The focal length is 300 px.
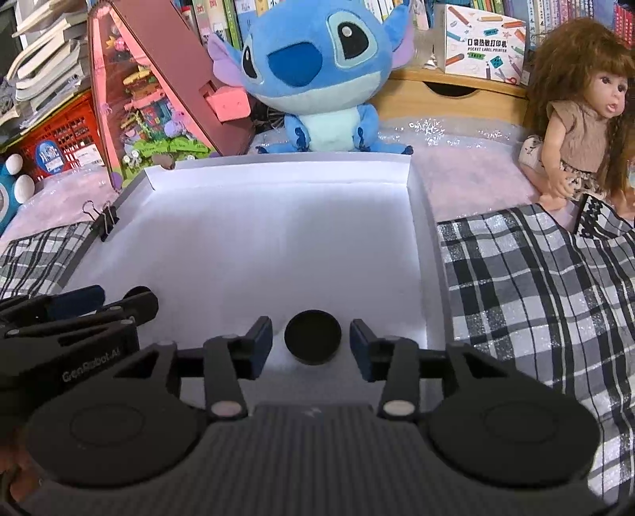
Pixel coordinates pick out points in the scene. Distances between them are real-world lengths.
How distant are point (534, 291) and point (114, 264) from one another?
0.352m

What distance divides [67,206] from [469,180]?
1.751ft

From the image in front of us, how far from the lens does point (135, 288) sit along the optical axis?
8.14 inches

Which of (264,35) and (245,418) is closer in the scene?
(245,418)

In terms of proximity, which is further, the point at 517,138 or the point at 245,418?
the point at 517,138

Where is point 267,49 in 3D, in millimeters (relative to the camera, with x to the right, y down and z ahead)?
(-39, -170, 202)

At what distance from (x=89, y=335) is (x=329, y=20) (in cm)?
26.2

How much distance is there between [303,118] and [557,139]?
286 mm

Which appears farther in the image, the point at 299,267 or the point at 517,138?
the point at 517,138

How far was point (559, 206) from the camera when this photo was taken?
0.227m

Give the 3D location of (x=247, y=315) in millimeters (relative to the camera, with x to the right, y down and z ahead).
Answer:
(-45, 42, 194)

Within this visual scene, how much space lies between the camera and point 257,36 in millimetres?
204

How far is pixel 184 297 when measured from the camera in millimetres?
206

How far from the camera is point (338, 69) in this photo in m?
0.206

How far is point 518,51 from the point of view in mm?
242

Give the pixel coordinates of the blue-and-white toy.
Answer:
(12, 190)

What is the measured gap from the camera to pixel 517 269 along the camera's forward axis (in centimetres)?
18.4

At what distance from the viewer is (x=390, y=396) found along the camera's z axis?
0.203 feet
